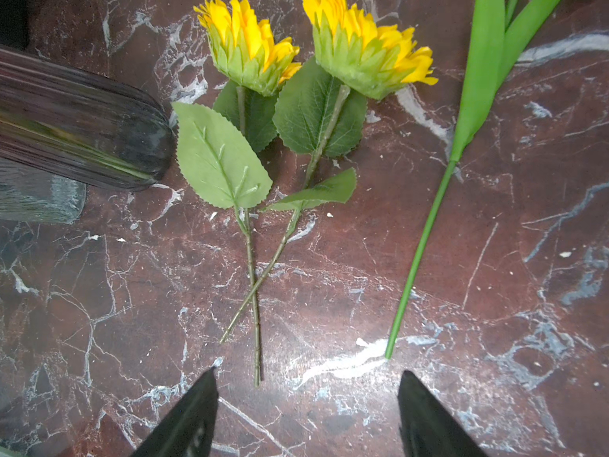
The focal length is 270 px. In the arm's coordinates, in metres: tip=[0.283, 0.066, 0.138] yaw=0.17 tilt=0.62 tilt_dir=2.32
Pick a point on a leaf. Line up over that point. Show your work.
Leaf: at (224, 171)
Spot straight below the gripper: (364, 307)
Gap right in the image ≈ -0.111 m
Gap up in the image ≈ 0.103 m
Image right, in the arm's axes = (cos(yaw), sin(yaw)) = (cos(0.17), sin(0.17)) = (0.986, 0.169)
Image up, in the arm's axes = (-sin(yaw), cos(yaw)) = (-0.169, 0.986)
Move = gap right × image right + gap up × image up = -0.111 × (0.986, 0.169) + 0.103 × (-0.169, 0.986) = (-0.127, 0.083) m
Goal = tip + move = (0.283, 0.066) + (-0.127, 0.083) = (0.156, 0.149) m
Distance to move = √((-0.127)² + 0.083²) = 0.152 m
Lined up before the move (within 0.02 m)? 0.152 ≥ 0.02, so no
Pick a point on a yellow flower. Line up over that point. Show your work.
Yellow flower: at (365, 53)
Spot straight below the gripper: (364, 307)
Gap right in the image ≈ 0.010 m
Gap up in the image ≈ 0.154 m
Image right, in the arm's axes = (cos(yaw), sin(yaw)) = (cos(0.17), sin(0.17)) = (0.986, 0.169)
Image up, in the arm's axes = (-sin(yaw), cos(yaw)) = (-0.169, 0.986)
Move = gap right × image right + gap up × image up = 0.010 × (0.986, 0.169) + 0.154 × (-0.169, 0.986) = (-0.016, 0.154) m
Goal = tip + move = (0.283, 0.066) + (-0.016, 0.154) = (0.267, 0.220) m
Distance to move = √((-0.016)² + 0.154²) = 0.155 m
Lined up before the move (within 0.02 m)? 0.155 ≥ 0.02, so no
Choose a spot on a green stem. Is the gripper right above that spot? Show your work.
Green stem: at (452, 163)
Spot straight below the gripper: (364, 307)
Gap right in the image ≈ 0.062 m
Gap up in the image ≈ 0.102 m
Image right, in the arm's axes = (cos(yaw), sin(yaw)) = (cos(0.17), sin(0.17)) = (0.986, 0.169)
Image up, in the arm's axes = (-sin(yaw), cos(yaw)) = (-0.169, 0.986)
Move = gap right × image right + gap up × image up = 0.062 × (0.986, 0.169) + 0.102 × (-0.169, 0.986) = (0.044, 0.111) m
Goal = tip + move = (0.283, 0.066) + (0.044, 0.111) = (0.327, 0.177) m
Distance to move = √(0.044² + 0.111²) = 0.119 m
Lined up (within 0.02 m)? 0.119 ≥ 0.02, so no
